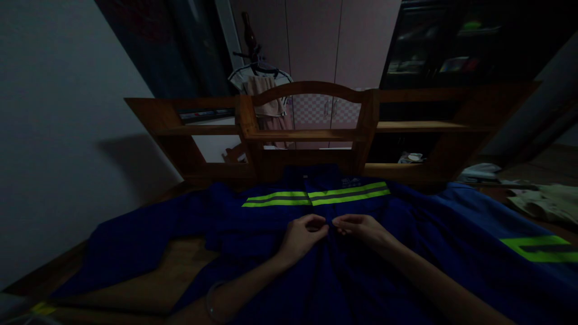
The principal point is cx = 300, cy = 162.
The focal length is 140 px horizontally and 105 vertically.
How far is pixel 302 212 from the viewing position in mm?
388

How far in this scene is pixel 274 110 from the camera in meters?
1.232

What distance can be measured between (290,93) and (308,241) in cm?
50.9

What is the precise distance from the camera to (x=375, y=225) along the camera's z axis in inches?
11.29

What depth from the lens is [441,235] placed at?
0.289 metres

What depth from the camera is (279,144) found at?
1.449 m

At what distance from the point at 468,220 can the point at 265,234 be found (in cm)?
45.6

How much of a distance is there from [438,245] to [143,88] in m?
1.093

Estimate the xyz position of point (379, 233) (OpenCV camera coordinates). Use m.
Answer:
(0.145, 0.172, 0.257)

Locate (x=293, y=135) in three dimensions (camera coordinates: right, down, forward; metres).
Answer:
(-0.019, -0.111, 0.428)

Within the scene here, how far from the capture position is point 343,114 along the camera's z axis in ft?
4.835

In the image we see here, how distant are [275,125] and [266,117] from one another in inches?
4.66

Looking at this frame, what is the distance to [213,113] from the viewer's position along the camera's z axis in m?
1.065

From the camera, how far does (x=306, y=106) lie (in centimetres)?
144.9

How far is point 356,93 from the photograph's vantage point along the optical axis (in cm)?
41.2

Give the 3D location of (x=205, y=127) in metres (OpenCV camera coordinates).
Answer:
(-0.332, -0.165, 0.495)

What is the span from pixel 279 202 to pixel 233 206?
13.9cm
